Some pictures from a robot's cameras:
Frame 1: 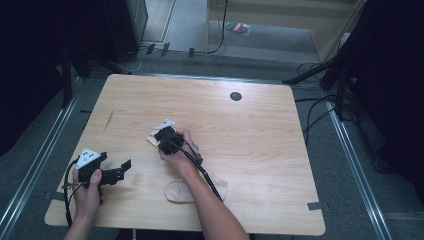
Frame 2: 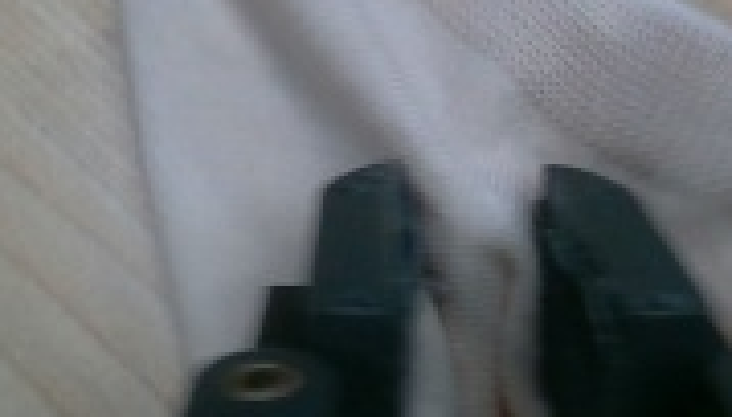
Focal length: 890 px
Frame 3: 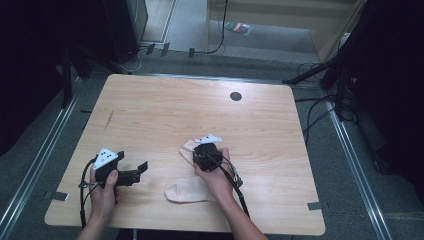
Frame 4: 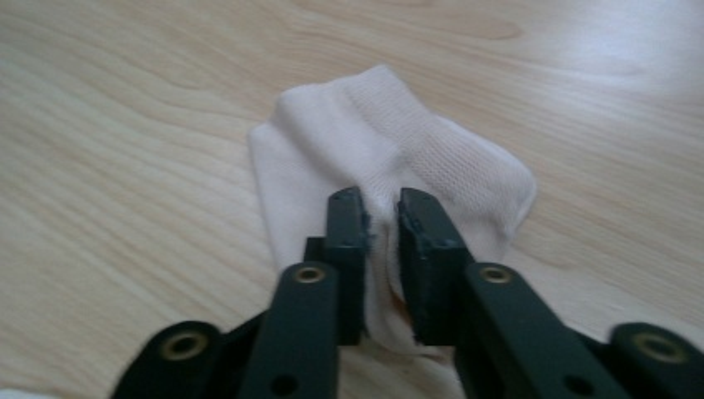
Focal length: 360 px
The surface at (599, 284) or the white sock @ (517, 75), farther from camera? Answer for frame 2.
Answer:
The white sock @ (517, 75) lies farther out.
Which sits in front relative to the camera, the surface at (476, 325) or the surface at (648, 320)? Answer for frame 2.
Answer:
That would be the surface at (648, 320).
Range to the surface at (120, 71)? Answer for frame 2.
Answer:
Approximately 4.8 in.
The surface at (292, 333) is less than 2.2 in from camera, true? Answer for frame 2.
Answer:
No.
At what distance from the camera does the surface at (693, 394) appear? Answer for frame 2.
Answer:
About 2.8 in.
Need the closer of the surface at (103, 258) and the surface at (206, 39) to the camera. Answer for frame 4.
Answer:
Going with the surface at (103, 258).
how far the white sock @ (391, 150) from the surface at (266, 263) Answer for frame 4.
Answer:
Just about 2.2 in.
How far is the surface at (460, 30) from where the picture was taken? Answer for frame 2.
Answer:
Its depth is about 4.0 in.
